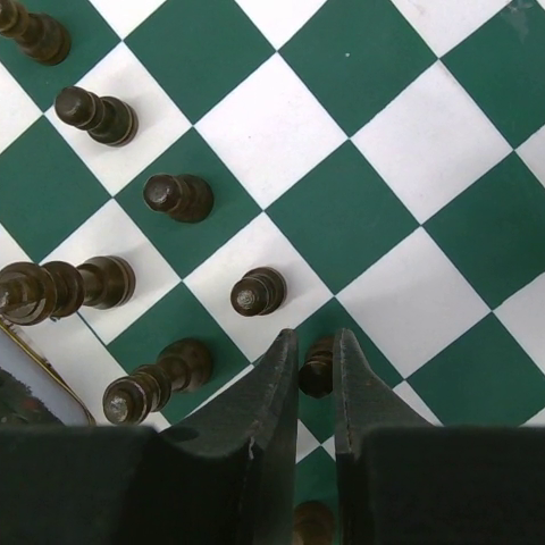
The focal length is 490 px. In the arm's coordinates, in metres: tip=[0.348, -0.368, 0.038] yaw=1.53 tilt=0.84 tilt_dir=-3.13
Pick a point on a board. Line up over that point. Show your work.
Board: pixel (512, 173)
Where the gripper would land: (323, 332)
Offset right in the image ≈ 0.062 m
Offset up in the image ≈ 0.052 m
Image right, in the arm's axes = (cos(yaw), sin(yaw)) = (cos(1.53), sin(1.53)) = (0.041, 0.999)
Image up, in the arm's axes = (-sin(yaw), cos(yaw)) = (-0.999, 0.041)
Move = offset right × image right + offset up × image up = 0.062 × (0.041, 0.999) + 0.052 × (-0.999, 0.041) = (-0.049, 0.064) m
New position = tip + move = (0.348, -0.368) + (-0.049, 0.064) = (0.299, -0.304) m
Distance to move = √((-0.049)² + 0.064²) = 0.081 m
Lined up to begin with (within 0.02 m)? 0.081 ≥ 0.02, so no
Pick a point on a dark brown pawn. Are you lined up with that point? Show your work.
Dark brown pawn: pixel (38, 33)
Where the gripper would land: (323, 332)
Offset right in the image ≈ -0.089 m
Offset up in the image ≈ 0.095 m
Image right, in the arm's axes = (cos(yaw), sin(yaw)) = (cos(1.53), sin(1.53)) = (0.041, 0.999)
Image up, in the arm's axes = (-sin(yaw), cos(yaw)) = (-0.999, 0.041)
Move = offset right × image right + offset up × image up = -0.089 × (0.041, 0.999) + 0.095 × (-0.999, 0.041) = (-0.099, -0.085) m
New position = tip + move = (0.348, -0.368) + (-0.099, -0.085) = (0.249, -0.453) m
Distance to move = √((-0.099)² + (-0.085)²) = 0.130 m
Lined up (within 0.02 m)? 0.130 ≥ 0.02, so no
